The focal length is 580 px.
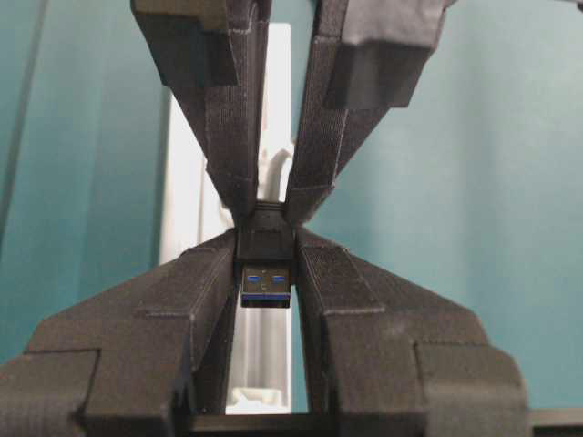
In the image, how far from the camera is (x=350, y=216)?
0.30 meters

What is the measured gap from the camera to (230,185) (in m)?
0.14

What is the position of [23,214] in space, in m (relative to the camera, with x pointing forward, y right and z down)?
(0.298, -0.132, 0.000)

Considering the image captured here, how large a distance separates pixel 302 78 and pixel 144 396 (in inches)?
10.83

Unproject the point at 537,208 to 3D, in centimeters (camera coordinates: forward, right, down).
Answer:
(30.3, 13.5, -0.4)

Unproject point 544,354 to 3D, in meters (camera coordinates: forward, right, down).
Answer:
(0.277, 0.127, 0.067)

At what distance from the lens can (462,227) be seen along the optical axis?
0.30 metres

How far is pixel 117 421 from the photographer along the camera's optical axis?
0.07 meters

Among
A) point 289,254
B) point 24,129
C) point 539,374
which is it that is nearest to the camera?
point 289,254

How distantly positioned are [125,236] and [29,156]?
0.233 feet

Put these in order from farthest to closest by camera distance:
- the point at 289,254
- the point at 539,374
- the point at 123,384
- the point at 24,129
the point at 24,129
the point at 539,374
the point at 289,254
the point at 123,384

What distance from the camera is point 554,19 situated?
343mm

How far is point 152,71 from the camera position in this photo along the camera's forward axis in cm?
32.7

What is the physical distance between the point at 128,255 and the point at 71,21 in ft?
0.49

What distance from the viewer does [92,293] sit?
0.930ft

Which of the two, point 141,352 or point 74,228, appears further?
point 74,228

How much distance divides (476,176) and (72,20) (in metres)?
0.25

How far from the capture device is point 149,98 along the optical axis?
1.053 feet

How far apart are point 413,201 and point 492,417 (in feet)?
0.79

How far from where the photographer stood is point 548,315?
0.28 meters

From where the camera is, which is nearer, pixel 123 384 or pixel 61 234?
pixel 123 384

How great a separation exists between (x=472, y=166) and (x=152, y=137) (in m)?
0.17

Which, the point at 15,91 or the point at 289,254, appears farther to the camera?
the point at 15,91
